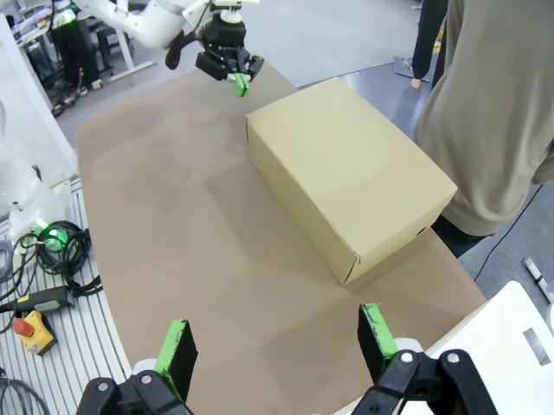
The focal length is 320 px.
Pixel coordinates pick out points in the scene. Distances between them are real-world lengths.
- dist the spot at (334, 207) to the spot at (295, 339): 205 mm
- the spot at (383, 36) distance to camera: 2323 mm
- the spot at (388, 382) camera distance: 79 mm
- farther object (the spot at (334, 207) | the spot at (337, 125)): the spot at (337, 125)
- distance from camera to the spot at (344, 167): 458 mm
